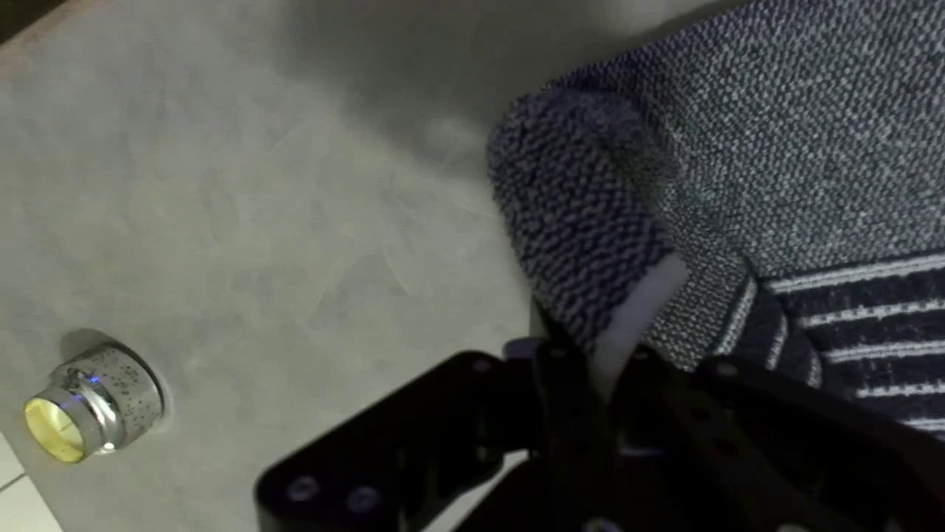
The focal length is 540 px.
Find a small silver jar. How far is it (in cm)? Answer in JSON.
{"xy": [97, 407], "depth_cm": 40.3}
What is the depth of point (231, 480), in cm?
45.6
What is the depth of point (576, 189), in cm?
14.8
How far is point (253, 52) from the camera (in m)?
0.31
